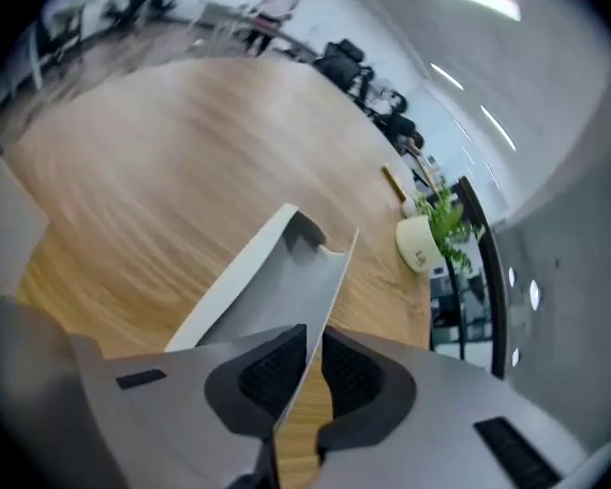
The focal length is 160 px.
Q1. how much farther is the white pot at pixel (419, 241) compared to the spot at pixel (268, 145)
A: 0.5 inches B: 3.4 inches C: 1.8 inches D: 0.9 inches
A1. B

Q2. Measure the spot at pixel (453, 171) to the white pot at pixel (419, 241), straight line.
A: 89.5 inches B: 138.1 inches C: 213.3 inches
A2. C

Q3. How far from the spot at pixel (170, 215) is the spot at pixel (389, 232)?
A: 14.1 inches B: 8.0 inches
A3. A

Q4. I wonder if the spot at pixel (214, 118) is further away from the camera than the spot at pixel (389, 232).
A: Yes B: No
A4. B

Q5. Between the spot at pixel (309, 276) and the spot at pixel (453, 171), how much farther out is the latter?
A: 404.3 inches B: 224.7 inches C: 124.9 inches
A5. C

